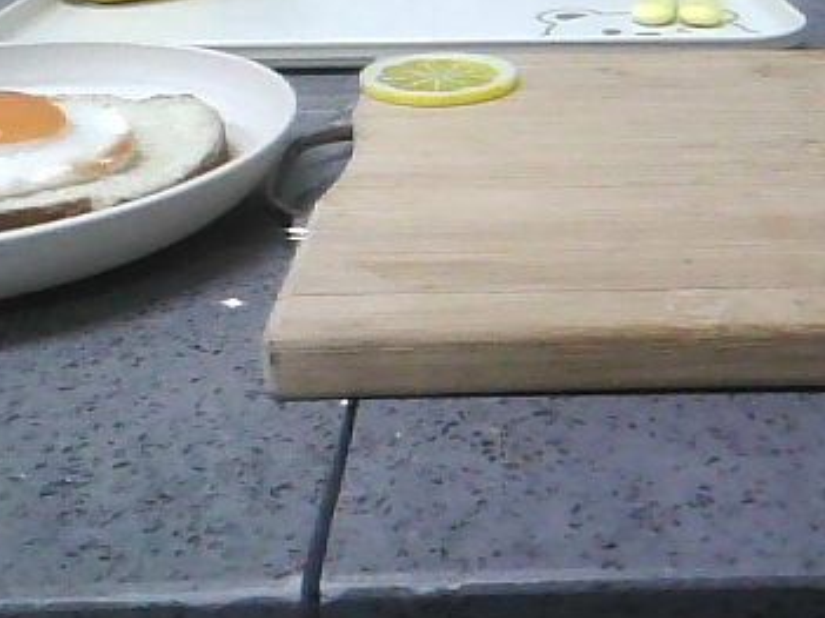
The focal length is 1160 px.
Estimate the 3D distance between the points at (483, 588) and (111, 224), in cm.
14.3
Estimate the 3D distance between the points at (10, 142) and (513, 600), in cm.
22.2
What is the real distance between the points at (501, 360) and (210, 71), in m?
0.216
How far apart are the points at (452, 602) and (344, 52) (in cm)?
33.5
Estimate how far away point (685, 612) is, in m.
0.210
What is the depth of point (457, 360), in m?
0.257
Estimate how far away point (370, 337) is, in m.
0.254
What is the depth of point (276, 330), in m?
0.254
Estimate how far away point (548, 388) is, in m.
0.260
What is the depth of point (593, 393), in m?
0.260
